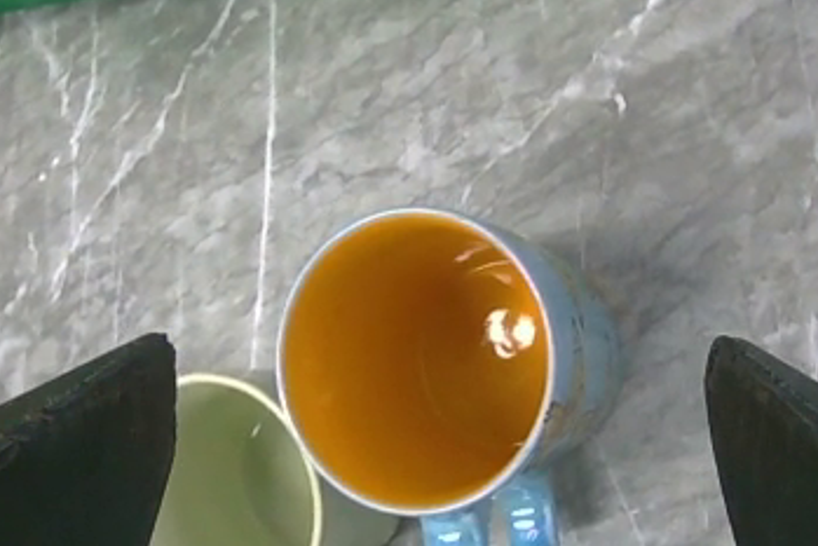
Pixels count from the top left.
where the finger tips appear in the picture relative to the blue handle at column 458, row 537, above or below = above
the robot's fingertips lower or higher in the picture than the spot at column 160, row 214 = lower
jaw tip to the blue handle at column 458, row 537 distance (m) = 0.127
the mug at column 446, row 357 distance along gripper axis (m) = 0.118
